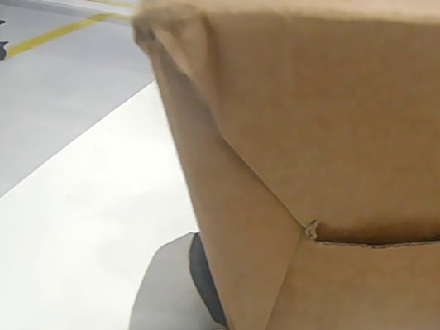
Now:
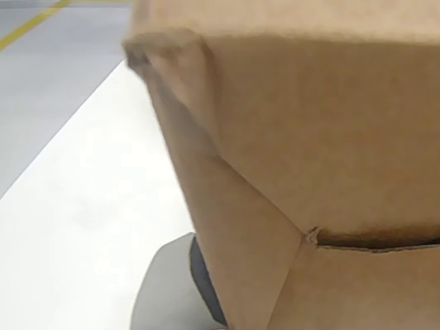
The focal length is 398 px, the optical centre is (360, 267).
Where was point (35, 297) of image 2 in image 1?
[38, 281]
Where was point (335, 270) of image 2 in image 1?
moved
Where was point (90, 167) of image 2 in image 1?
[112, 168]
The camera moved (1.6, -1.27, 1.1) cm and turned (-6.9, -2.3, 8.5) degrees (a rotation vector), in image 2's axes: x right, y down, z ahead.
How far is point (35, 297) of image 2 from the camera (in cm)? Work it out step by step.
Same point in image 1: (38, 281)
Lens distortion: too large to triangulate
Estimated depth ≈ 29.7 cm
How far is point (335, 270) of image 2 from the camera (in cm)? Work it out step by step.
Same point in image 1: it moved, so can't triangulate
Estimated depth ≈ 8.6 cm
